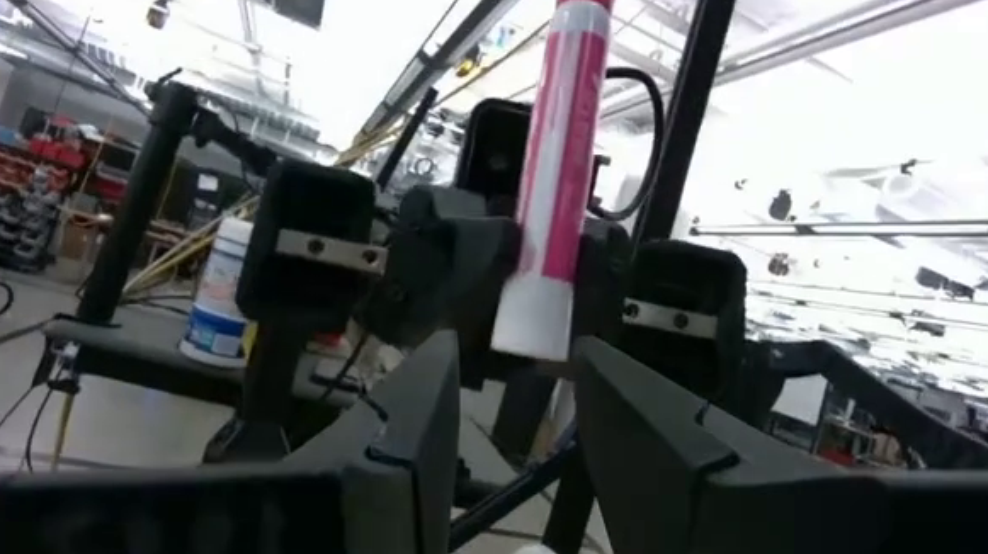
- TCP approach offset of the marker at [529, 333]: 0.02 metres
